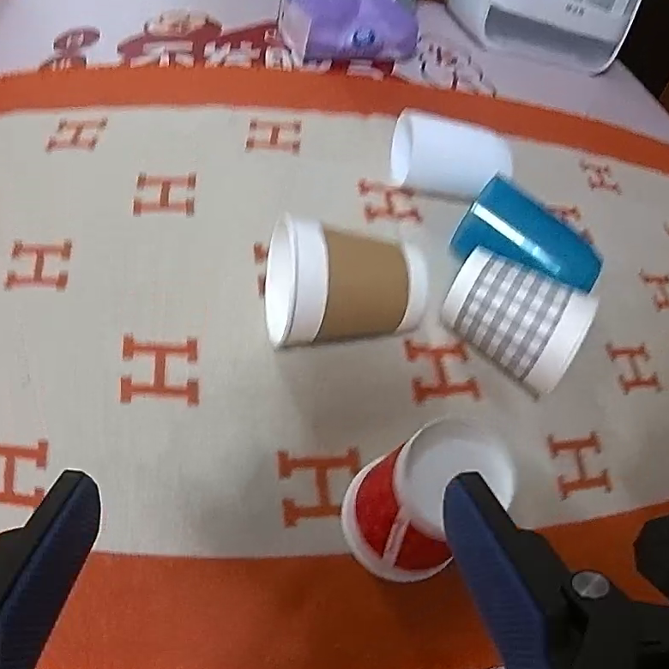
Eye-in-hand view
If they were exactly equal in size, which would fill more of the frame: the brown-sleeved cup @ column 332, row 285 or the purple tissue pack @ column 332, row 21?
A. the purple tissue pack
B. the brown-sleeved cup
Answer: B.
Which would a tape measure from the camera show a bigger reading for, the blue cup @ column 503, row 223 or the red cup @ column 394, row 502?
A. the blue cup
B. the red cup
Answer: A.
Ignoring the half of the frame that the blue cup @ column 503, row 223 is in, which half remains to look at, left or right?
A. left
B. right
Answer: A.
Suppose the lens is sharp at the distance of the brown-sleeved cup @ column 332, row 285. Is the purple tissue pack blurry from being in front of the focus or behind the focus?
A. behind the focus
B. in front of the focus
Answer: A.
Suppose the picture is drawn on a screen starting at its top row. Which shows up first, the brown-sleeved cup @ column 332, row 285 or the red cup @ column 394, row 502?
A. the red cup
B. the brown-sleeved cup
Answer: B.
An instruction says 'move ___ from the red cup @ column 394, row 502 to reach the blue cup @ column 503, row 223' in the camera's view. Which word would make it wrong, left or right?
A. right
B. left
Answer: B.
